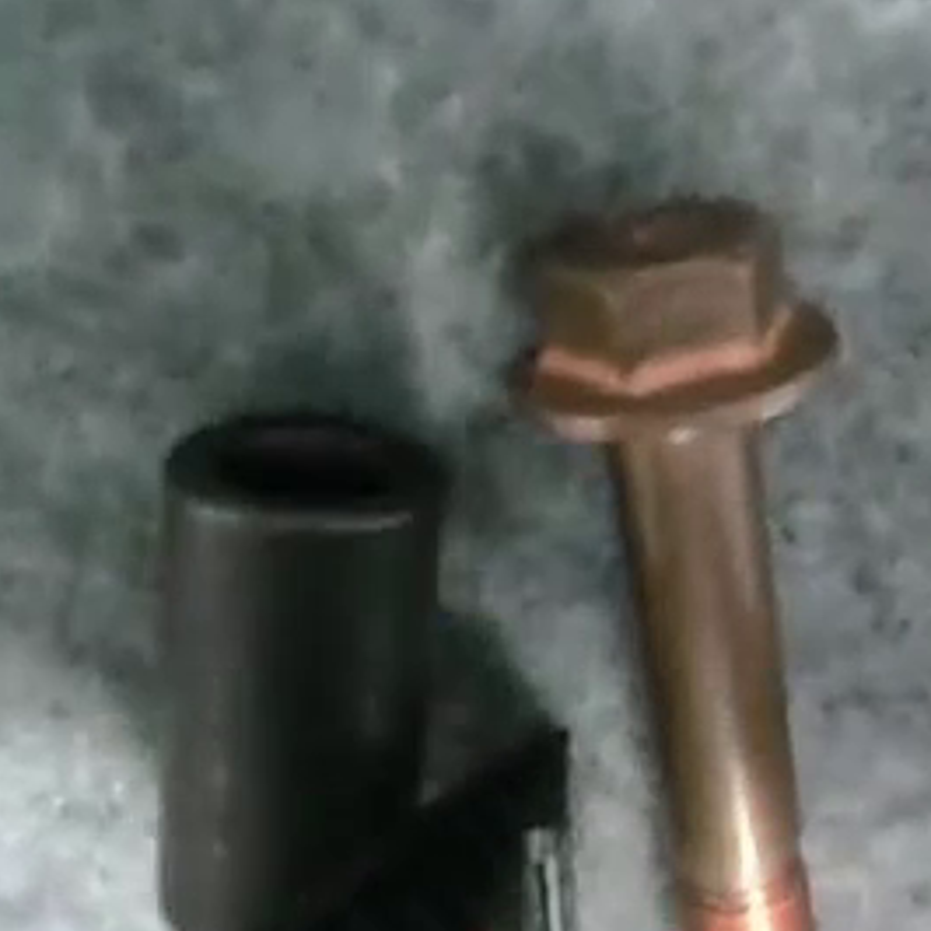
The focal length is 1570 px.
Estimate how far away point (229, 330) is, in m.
0.103
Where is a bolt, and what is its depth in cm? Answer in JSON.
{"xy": [698, 733], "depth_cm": 11.0}
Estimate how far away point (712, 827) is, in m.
0.114
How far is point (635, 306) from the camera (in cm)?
9.6
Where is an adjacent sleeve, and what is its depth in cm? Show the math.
Location: (292, 663)
Edge pixels: (286, 904), (307, 411)
Apparent size = sqrt((307 - 286)^2 + (904 - 411)^2) = 493 px
Actual size ≈ 3.3 cm
Depth = focal length * actual size / apparent size = 1570 * 3.3 / 493 = 10.5 cm
